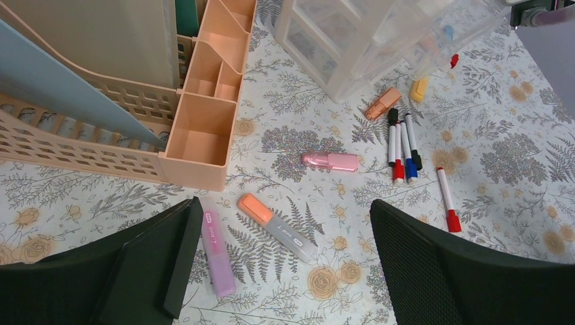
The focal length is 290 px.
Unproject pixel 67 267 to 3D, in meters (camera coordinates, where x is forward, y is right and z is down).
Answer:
(0.060, -0.046, 0.021)

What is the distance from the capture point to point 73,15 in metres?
0.271

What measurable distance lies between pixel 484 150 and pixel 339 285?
0.368 meters

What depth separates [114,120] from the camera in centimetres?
28.3

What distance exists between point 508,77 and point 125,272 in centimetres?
77.0

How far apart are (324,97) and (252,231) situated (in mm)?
249

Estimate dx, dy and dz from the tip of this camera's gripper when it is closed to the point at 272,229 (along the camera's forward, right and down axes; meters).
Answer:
(0.219, -0.019, 0.062)

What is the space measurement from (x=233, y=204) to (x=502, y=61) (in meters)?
0.656

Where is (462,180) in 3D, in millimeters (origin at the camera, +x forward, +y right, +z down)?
(481, 289, 25)

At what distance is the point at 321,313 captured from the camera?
0.355 m

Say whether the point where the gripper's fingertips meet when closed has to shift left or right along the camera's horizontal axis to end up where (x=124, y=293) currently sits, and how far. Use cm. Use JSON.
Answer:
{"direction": "left", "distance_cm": 4.3}

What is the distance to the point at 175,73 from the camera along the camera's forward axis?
0.338 metres

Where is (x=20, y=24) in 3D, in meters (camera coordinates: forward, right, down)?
(0.258, -0.239, -0.126)

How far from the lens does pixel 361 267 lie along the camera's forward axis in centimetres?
38.8

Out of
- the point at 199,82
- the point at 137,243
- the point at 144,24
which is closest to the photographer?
the point at 137,243

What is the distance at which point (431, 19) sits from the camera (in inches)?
15.23

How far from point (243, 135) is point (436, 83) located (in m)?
0.390

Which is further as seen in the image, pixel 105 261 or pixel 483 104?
pixel 483 104

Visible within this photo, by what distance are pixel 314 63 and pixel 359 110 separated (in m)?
0.107

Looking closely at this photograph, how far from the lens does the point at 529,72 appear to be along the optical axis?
2.083ft

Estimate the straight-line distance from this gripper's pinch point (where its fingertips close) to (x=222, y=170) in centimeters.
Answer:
17.6

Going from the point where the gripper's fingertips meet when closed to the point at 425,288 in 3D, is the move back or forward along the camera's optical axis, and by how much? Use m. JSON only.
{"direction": "back", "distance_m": 0.061}

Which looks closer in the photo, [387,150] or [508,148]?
[387,150]

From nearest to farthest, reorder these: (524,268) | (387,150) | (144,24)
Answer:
1. (524,268)
2. (144,24)
3. (387,150)

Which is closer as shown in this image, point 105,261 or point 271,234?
point 105,261

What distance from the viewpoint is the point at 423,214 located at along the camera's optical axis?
440 mm

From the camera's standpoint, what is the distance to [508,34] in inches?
26.48
